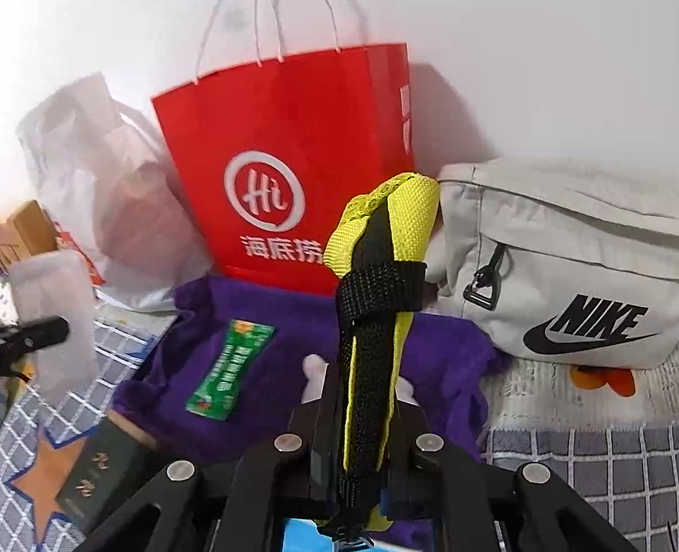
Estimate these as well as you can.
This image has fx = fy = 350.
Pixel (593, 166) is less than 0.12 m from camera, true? No
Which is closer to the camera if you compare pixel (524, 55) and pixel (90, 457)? Pixel (90, 457)
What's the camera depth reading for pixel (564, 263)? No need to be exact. Around 0.24 m
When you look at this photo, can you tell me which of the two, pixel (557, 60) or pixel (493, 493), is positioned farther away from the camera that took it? Pixel (557, 60)
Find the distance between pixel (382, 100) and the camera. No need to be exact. Around 0.25 m
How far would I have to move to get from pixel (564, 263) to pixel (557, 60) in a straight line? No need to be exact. Around 0.21 m
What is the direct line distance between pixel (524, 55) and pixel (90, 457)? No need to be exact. Around 0.56 m
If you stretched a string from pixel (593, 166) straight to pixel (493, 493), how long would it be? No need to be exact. Around 0.35 m
